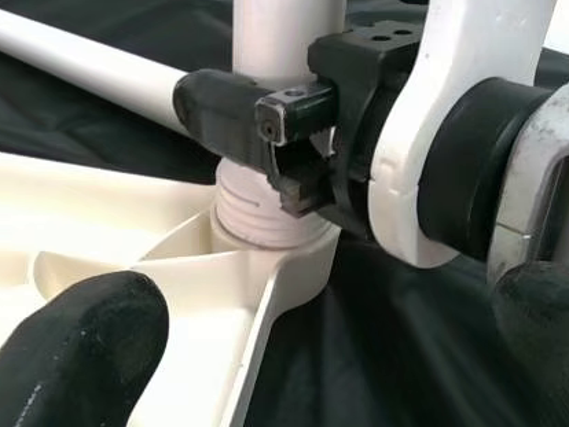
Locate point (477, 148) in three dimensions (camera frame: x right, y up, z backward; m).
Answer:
(0.037, 0.012, -0.109)

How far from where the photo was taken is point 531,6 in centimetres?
11.9

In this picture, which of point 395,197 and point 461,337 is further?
point 461,337

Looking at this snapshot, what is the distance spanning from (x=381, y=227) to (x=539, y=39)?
0.053m

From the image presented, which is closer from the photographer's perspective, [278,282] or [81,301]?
[81,301]

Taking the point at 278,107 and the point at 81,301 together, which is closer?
the point at 81,301

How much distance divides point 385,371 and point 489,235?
0.241 feet

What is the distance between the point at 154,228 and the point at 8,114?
4.24 inches

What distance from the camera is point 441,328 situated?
0.615 ft

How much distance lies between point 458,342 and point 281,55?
0.108 meters

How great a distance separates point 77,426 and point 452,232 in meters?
0.082

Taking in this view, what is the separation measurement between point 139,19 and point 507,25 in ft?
0.979

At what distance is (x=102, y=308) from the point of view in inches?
3.00

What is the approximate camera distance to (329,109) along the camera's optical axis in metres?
0.132

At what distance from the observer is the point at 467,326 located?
190mm

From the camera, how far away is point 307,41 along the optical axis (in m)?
0.148

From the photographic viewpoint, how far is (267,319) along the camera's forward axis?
167 millimetres

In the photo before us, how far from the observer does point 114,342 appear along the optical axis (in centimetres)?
7.6

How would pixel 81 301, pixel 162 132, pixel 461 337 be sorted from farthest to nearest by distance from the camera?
pixel 162 132
pixel 461 337
pixel 81 301

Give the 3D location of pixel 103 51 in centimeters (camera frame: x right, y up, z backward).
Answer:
(-8.5, 7.6, -26.8)

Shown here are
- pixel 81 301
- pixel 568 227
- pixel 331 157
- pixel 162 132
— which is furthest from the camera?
pixel 162 132

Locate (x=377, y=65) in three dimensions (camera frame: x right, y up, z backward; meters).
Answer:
(0.020, 0.031, -0.122)

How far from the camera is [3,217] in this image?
19.8 centimetres
